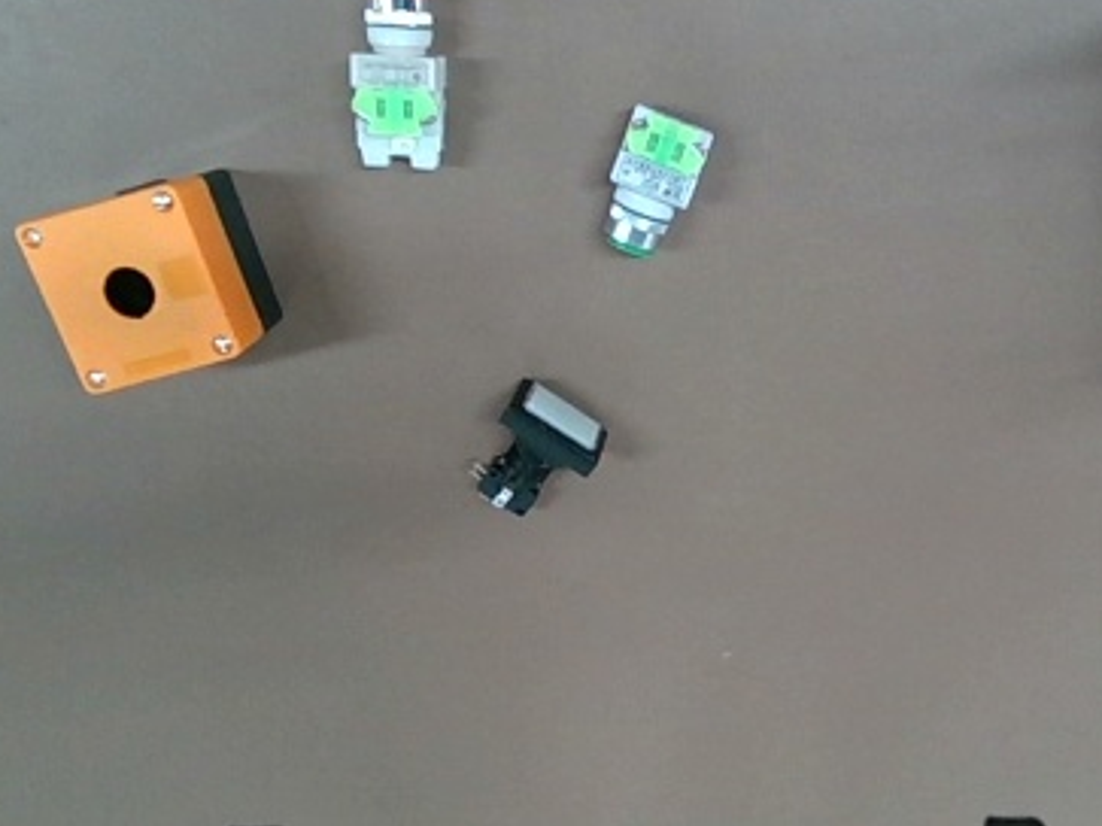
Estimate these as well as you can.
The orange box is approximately 9 cm in width.
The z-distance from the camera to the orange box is 50 cm.
